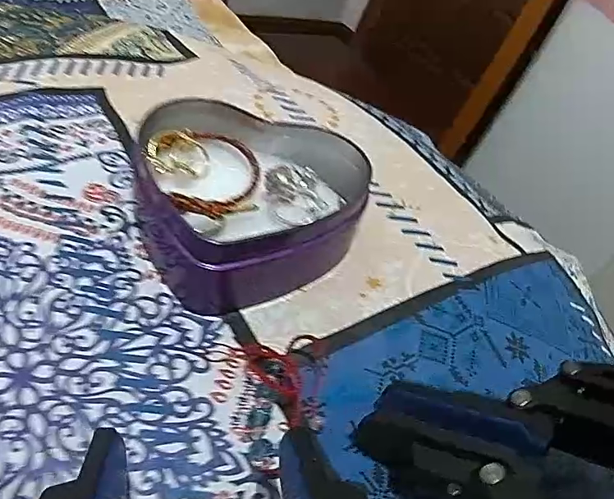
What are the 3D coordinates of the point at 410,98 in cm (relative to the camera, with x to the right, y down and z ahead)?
(44.0, -62.4, 199.9)

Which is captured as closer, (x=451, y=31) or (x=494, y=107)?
(x=494, y=107)

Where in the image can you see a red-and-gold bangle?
(217, 180)

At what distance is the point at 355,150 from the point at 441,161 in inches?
4.72

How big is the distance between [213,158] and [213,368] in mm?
94

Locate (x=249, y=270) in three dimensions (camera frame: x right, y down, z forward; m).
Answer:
(-0.019, 0.007, 0.170)

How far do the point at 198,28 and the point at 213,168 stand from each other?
0.46 m

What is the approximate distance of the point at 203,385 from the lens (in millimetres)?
156

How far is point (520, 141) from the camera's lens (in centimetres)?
115.1

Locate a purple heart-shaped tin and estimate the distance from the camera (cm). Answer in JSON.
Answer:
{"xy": [270, 267], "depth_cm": 17.6}

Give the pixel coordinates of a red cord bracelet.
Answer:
(277, 374)

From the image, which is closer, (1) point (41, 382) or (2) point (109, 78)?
(1) point (41, 382)

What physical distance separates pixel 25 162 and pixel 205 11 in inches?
19.33

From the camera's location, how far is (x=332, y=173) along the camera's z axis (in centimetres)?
22.1

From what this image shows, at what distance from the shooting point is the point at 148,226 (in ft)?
0.60

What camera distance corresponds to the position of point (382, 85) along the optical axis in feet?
6.64

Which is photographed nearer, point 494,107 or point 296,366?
point 296,366

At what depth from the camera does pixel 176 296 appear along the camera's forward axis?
17.9 cm

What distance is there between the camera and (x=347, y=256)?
217 mm

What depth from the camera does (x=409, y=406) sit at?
16.2 cm
